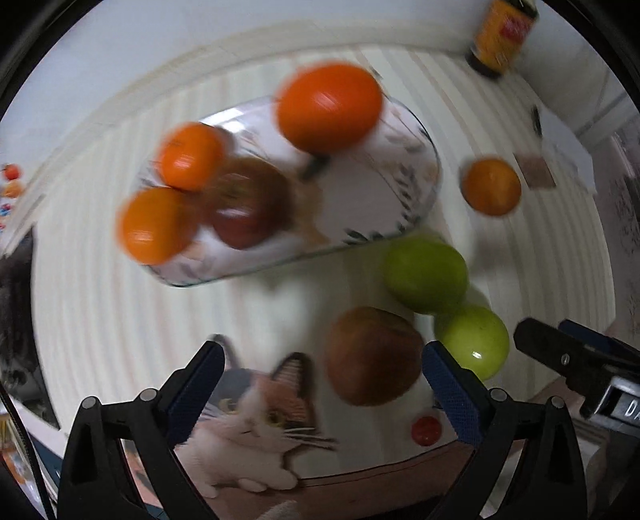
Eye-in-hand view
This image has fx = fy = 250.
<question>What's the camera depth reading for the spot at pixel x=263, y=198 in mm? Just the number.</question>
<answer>134</answer>
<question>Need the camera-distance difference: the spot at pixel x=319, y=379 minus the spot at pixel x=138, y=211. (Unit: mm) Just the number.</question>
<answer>41</answer>
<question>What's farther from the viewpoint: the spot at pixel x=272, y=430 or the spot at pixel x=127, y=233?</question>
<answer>spot at pixel x=272, y=430</answer>
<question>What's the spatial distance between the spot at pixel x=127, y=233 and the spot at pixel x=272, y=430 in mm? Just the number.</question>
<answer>190</answer>
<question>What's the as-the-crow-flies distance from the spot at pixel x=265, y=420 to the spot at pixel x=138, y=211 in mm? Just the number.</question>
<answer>191</answer>
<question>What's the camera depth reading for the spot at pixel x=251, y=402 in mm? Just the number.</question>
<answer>175</answer>
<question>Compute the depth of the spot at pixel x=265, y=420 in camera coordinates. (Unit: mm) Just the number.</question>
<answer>172</answer>
